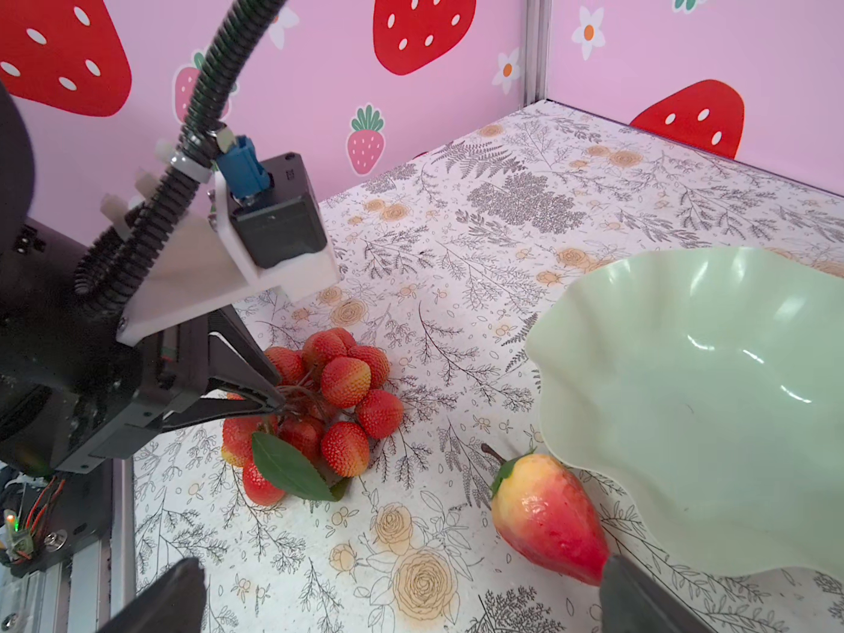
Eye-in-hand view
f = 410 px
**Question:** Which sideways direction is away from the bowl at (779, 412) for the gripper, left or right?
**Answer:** left

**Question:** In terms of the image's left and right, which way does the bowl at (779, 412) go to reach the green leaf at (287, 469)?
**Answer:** left

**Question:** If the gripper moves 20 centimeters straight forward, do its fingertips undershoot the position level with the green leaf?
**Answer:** no

